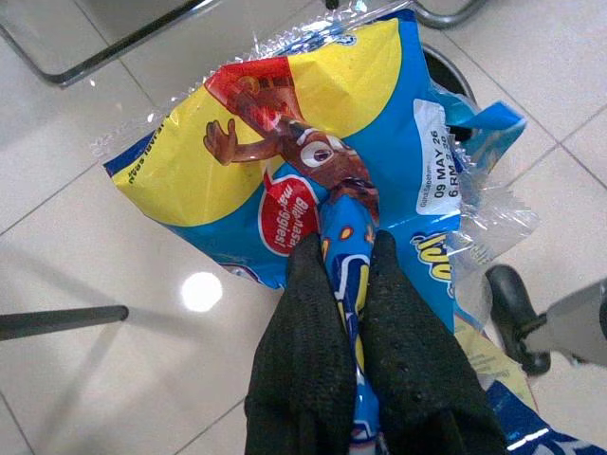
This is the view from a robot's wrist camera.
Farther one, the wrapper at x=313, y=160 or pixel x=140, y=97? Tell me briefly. Of the wrapper at x=313, y=160 and pixel x=140, y=97, the one with the larger depth is pixel x=140, y=97.
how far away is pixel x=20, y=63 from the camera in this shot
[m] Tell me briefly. The range from the camera to pixel x=20, y=63 is 0.820 m.
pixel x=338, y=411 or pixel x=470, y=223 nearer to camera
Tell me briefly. Of pixel x=338, y=411 and pixel x=470, y=223, the lower depth value goes to pixel x=338, y=411.
